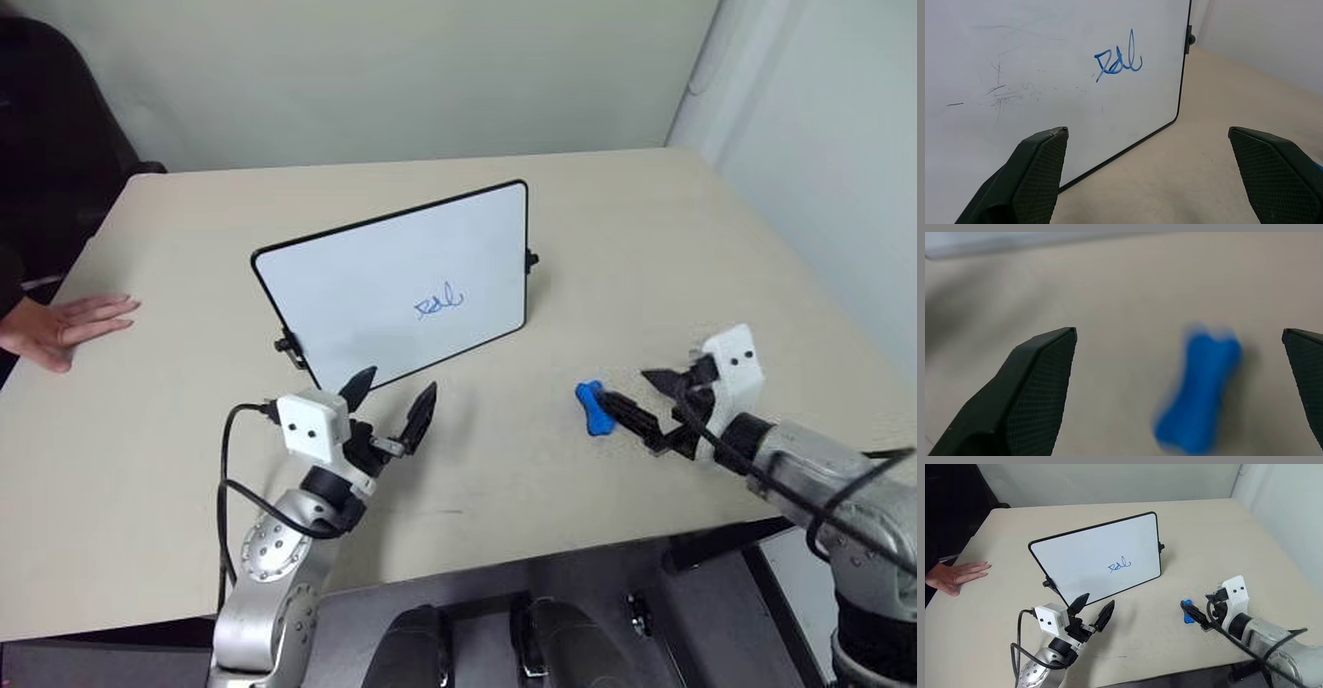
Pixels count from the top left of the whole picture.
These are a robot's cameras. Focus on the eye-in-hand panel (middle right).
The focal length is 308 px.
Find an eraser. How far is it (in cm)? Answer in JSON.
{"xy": [1197, 387], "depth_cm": 16.6}
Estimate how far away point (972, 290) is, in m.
0.29
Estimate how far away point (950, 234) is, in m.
0.30
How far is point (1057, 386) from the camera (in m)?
0.08
